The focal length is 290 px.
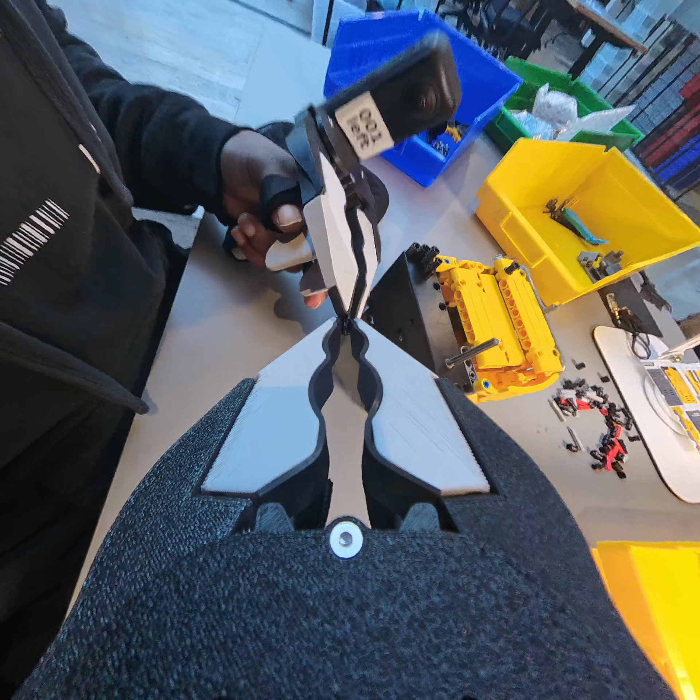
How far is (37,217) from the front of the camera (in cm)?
13.9

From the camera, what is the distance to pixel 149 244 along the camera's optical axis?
0.767 feet

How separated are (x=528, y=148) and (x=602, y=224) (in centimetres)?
26.3

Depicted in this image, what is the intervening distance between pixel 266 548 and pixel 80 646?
0.028 meters

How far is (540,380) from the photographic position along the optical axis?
0.201 m

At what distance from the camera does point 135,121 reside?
9.04 inches

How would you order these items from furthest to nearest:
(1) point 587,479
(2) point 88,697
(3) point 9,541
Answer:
(1) point 587,479, (3) point 9,541, (2) point 88,697

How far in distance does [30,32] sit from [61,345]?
136mm

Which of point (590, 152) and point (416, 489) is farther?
point (590, 152)

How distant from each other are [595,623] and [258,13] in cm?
327.0

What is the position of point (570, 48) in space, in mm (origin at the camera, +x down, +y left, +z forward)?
(-3464, -2526, 3372)

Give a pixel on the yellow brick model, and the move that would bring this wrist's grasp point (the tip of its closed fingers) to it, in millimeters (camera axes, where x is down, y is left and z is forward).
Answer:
(504, 326), offset (-2, -107, 52)

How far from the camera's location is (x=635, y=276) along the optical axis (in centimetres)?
54.9

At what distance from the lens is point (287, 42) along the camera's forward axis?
52.1 cm

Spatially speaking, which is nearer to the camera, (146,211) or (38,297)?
(38,297)

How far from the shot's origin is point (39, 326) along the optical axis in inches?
5.49

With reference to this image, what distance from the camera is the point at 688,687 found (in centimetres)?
18.1

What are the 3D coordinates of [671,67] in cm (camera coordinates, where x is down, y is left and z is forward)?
(-332.6, -379.1, 346.4)
